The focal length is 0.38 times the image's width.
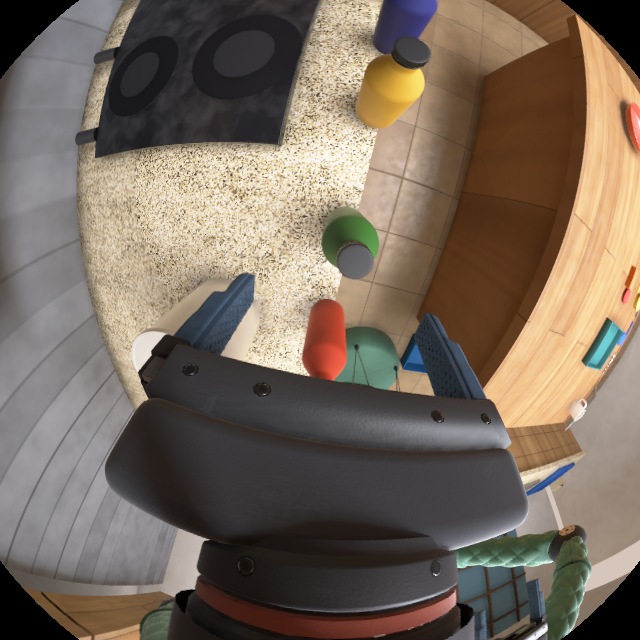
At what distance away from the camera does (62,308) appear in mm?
378

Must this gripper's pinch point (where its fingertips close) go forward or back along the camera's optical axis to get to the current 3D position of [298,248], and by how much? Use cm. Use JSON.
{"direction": "forward", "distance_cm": 27.5}

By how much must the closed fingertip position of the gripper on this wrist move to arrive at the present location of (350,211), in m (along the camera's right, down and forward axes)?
(0.028, -0.137, 0.148)

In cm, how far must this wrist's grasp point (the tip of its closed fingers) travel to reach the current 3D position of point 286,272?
32.2

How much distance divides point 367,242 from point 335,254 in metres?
0.04

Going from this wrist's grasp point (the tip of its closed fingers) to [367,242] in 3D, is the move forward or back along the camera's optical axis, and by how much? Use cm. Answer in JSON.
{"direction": "forward", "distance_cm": 9.0}

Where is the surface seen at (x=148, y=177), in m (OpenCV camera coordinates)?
(-0.356, -0.296, 0.350)

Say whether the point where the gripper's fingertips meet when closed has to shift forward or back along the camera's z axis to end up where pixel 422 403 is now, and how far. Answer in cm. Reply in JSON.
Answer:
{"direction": "back", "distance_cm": 8.7}

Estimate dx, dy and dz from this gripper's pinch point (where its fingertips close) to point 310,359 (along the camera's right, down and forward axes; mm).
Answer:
(-26, 65, 192)

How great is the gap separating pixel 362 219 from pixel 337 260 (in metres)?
0.08

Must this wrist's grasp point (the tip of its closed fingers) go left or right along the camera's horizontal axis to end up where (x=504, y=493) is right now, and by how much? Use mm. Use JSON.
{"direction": "right", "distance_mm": 36}

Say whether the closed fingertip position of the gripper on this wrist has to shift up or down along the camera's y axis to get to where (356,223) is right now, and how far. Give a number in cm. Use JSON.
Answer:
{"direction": "up", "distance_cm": 9.7}

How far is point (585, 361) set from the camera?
0.59m

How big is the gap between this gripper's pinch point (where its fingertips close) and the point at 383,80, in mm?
244

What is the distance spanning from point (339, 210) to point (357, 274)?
0.16 metres

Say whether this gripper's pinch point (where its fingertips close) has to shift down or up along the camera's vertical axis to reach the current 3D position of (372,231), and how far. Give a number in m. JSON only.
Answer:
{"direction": "up", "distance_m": 0.091}

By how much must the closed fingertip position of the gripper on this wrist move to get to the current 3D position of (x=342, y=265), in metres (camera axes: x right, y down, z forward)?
(0.008, -0.041, 0.063)

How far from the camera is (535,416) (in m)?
0.81

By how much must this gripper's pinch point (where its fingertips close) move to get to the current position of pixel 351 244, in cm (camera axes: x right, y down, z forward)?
(1.5, -5.8, 5.4)

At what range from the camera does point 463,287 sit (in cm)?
101.3
